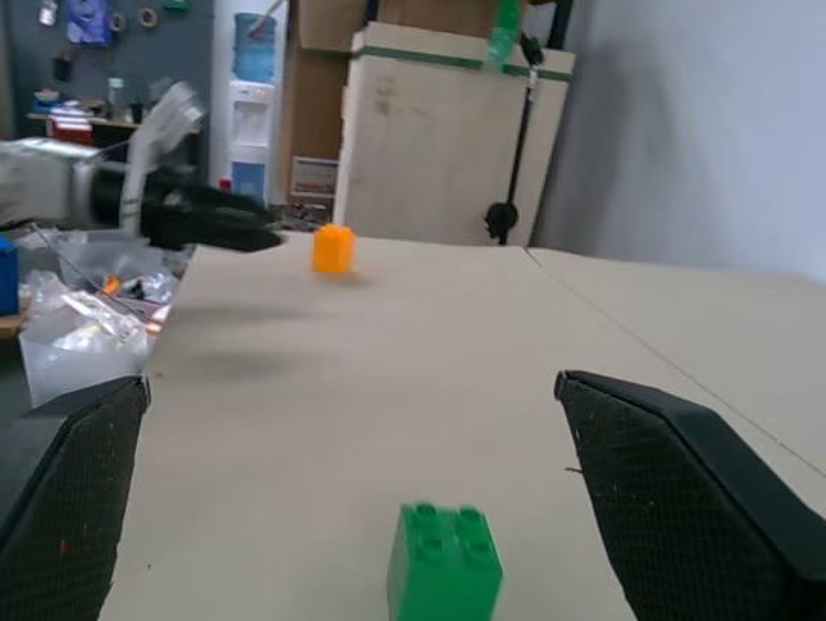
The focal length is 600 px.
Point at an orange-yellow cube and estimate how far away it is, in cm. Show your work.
Pixel: (332, 238)
Opposite edges: (333, 225), (333, 272)
Span in the image = 272 - 225 = 47 px
True span: about 4.6 cm
Distance from the camera = focal length * true span / span in the image = 600 * 4.6 / 47 = 58.7 cm
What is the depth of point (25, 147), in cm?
40.2
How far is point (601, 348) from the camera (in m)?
0.48
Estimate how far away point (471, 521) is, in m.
0.21
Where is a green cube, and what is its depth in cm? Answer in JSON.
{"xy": [445, 577], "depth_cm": 19.3}
